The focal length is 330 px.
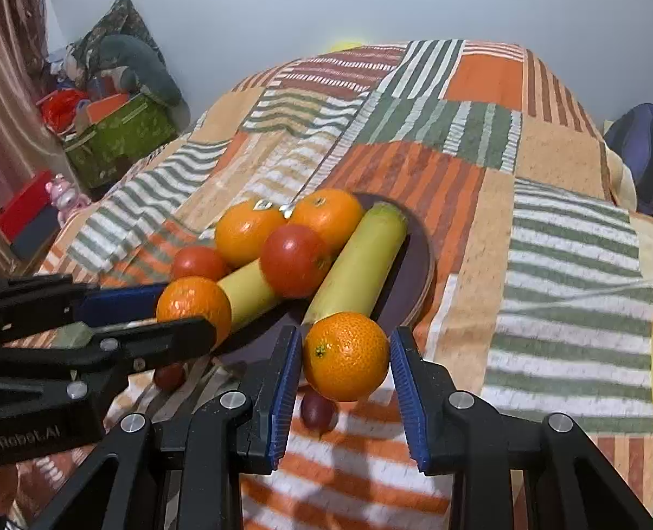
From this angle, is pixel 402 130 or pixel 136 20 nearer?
pixel 402 130

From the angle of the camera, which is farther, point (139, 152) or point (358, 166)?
point (139, 152)

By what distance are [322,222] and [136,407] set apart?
0.659ft

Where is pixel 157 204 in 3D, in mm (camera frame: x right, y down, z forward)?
(-234, -82, 416)

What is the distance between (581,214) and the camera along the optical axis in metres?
0.229

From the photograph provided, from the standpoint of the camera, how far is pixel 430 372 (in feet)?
0.300

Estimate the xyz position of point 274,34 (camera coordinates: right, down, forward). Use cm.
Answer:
(-22.0, -92.2, 111.1)

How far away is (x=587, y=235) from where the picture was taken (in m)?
0.215

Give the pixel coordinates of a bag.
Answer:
[640, 152]

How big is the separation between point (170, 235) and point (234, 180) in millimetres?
107

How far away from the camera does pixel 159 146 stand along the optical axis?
1448 mm

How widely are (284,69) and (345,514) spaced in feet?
2.048

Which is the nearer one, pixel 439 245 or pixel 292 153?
pixel 439 245

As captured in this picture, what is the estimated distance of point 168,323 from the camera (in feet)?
0.392

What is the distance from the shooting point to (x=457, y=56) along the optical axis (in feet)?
1.560

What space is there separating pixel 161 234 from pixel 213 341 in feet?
0.897

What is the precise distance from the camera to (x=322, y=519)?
134 mm

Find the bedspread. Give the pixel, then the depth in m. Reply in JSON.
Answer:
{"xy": [543, 223], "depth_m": 0.234}

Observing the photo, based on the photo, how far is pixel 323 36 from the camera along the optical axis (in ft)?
3.542
